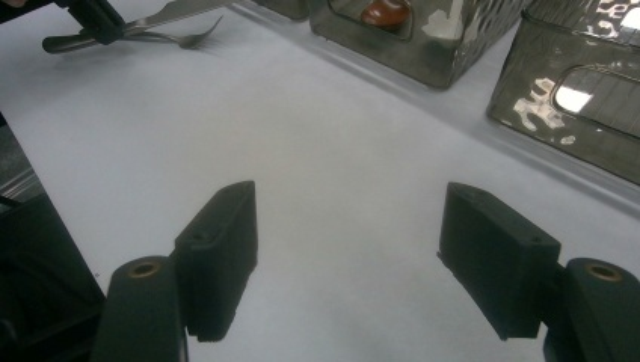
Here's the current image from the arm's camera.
The distance separating the spot at pixel (144, 67) and the fork at (184, 38) is roughly 5.1 cm.
From the camera's viewpoint, the farther of the spot at pixel (304, 113) and the fork at (184, 38) is the fork at (184, 38).
Seen from the camera, the spot at pixel (459, 260) lies at a depth of 9.0 cm.
From the spot at pixel (304, 113) to the spot at pixel (222, 148) it is 6.9 cm.
Looking through the camera, the spot at pixel (222, 148) is about 25.1 cm away.
The estimated depth of the spot at pixel (486, 18) from the camera is 23.1 cm.
The z-distance from the camera to the spot at pixel (144, 67) is 32.1 cm.
